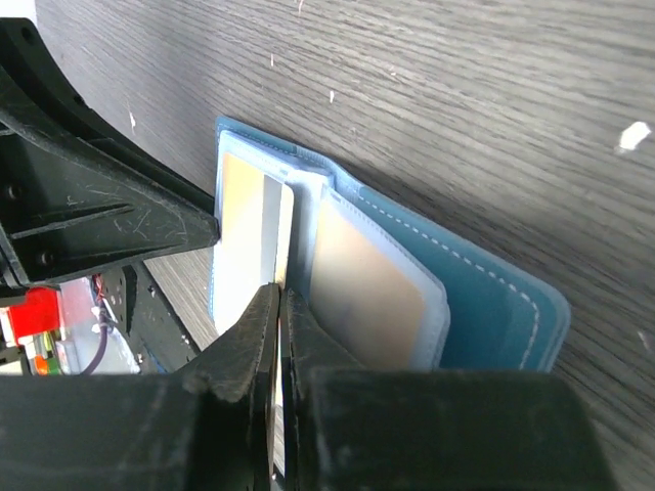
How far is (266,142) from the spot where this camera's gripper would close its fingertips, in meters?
0.059

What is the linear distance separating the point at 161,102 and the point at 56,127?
0.299ft

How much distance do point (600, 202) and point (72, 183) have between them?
16.8 centimetres

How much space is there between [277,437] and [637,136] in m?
0.104

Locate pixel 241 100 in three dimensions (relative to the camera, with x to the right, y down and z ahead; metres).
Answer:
(-0.035, -0.059, 0.177)

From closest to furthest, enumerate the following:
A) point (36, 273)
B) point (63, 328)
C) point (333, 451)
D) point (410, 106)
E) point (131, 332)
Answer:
point (333, 451)
point (410, 106)
point (36, 273)
point (131, 332)
point (63, 328)

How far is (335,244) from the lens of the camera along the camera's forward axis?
138 mm

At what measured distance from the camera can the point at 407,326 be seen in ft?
0.378

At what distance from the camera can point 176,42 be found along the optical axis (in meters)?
0.212

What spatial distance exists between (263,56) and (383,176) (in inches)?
2.81

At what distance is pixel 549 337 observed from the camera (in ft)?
0.315

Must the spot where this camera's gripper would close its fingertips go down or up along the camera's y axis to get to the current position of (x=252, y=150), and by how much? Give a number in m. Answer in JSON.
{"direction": "up", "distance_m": 0.051}

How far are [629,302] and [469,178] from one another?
0.133 feet

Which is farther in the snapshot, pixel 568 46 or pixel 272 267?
pixel 272 267

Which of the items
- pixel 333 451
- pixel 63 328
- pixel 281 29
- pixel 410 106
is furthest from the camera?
pixel 63 328

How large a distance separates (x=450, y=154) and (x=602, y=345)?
0.052m

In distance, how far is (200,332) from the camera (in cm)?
25.8

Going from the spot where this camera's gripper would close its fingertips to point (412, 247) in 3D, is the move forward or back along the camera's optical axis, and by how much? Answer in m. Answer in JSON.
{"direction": "back", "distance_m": 0.030}

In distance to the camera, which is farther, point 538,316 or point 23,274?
point 23,274

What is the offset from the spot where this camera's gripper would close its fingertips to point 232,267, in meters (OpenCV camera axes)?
(-0.023, -0.008, 0.035)

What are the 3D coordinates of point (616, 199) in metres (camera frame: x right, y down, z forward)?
(0.053, -0.008, 0.087)

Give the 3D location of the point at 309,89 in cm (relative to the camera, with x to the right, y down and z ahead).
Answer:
(-0.6, -5.1, 14.5)

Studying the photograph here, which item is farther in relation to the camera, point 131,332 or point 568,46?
point 131,332

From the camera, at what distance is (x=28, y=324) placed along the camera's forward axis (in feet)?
2.366

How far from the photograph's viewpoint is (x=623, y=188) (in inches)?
3.36

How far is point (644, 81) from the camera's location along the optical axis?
0.264ft

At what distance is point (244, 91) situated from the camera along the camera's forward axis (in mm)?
174
